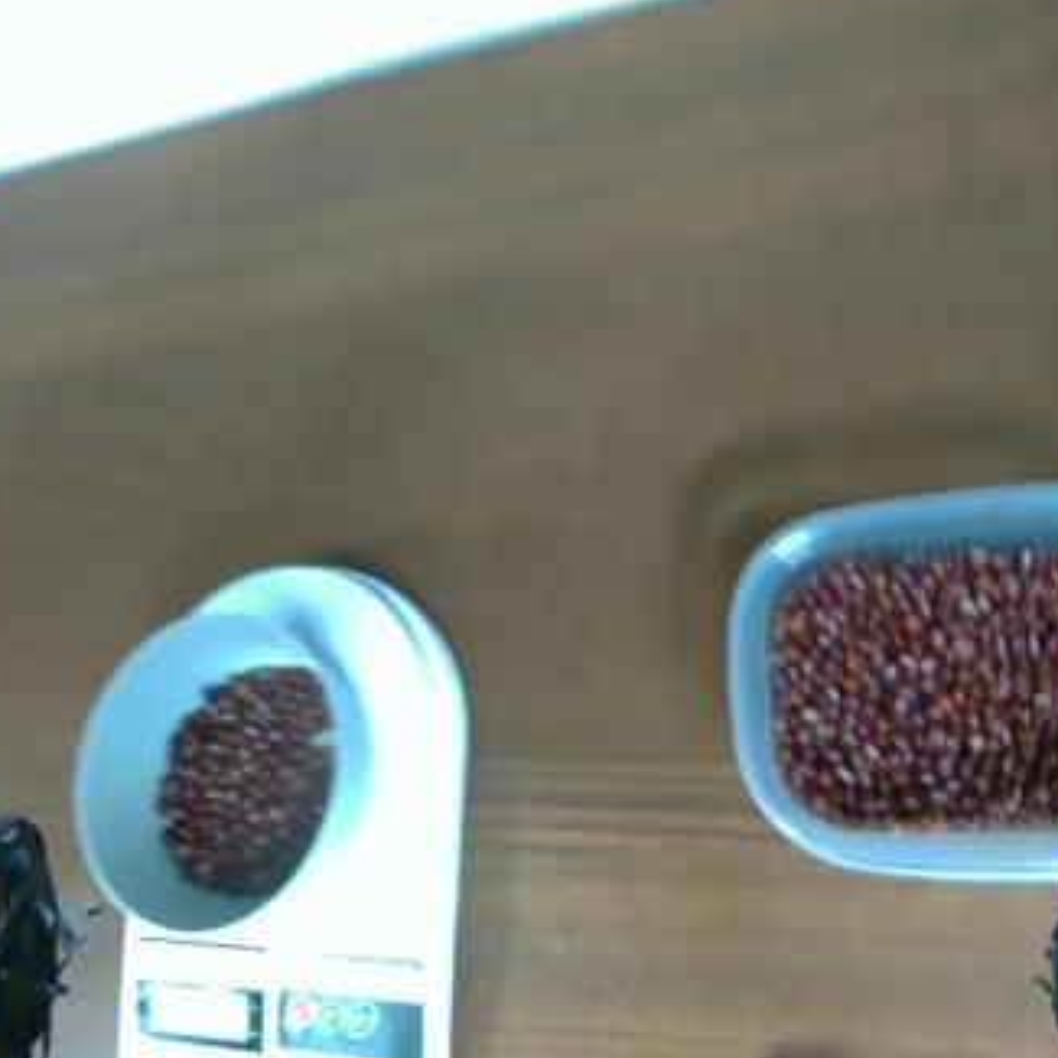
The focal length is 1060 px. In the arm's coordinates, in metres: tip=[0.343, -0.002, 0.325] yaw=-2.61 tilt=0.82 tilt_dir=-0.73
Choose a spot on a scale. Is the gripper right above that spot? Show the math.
Scale: pixel (297, 997)
Where the gripper would land: (856, 880)
Offset right in the image ≈ -0.224 m
Offset up in the image ≈ -0.047 m
Image right, in the arm's axes = (cos(yaw), sin(yaw)) = (cos(-2.61), sin(-2.61)) = (-0.862, -0.507)
Image up, in the arm's axes = (-sin(yaw), cos(yaw)) = (0.507, -0.862)
Move = offset right × image right + offset up × image up = -0.224 × (-0.862, -0.507) + (-0.047) × (0.507, -0.862) = (0.169, 0.154) m
Goal = tip + move = (0.343, -0.002) + (0.169, 0.154) = (0.512, 0.152) m
Length of the move = √(0.169² + 0.154²) = 0.229 m
Lined up (within 0.02 m)? 0.229 ≥ 0.02, so no
